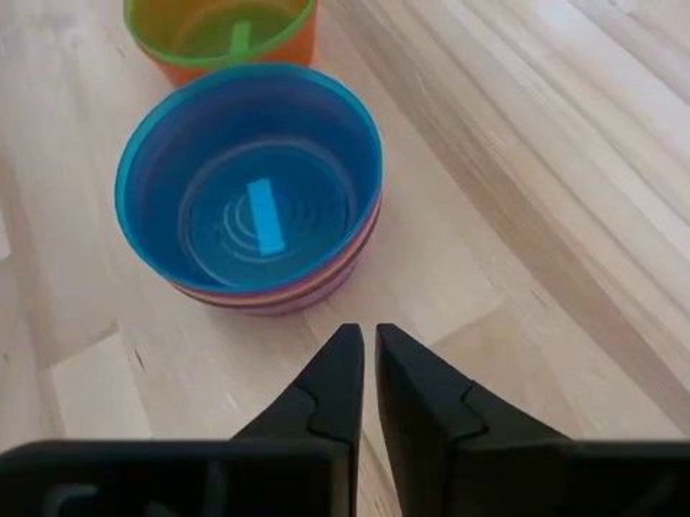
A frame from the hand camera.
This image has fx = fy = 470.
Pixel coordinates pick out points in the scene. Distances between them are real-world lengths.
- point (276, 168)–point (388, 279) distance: 8.4 cm
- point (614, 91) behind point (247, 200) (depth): 4.3 cm
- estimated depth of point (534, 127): 28.1 cm
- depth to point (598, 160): 26.8 cm
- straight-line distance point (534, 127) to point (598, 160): 4.1 cm
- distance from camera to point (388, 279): 24.7 cm
